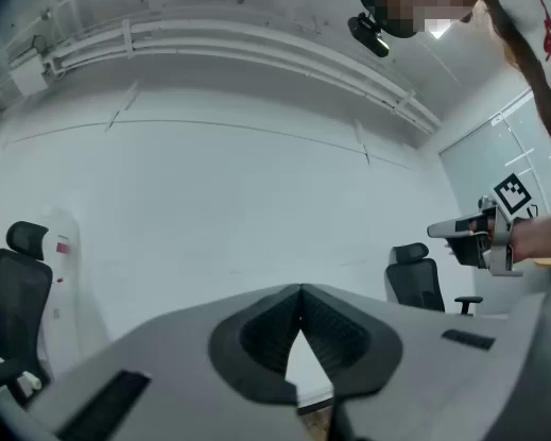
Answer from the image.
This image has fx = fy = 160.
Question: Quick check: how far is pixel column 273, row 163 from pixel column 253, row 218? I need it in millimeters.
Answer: A string stretched from pixel column 273, row 163 to pixel column 253, row 218 would measure 434 mm.

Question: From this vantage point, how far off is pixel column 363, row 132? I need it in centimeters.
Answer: Pixel column 363, row 132 lies at roughly 150.5 cm from the camera.

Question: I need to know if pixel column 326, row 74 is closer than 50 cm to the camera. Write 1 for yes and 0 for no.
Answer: 0

